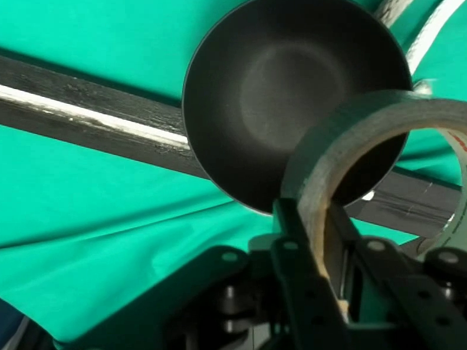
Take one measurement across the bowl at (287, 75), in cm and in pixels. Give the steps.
True size ≈ 16.1 cm
Opposite edges: (197, 158), (365, 10)
Size in pixels = √((365 - 197)² + (158 - 10)²) = 224 px
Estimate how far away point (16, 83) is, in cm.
35.8
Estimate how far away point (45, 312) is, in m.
0.582
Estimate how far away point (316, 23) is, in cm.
32.3
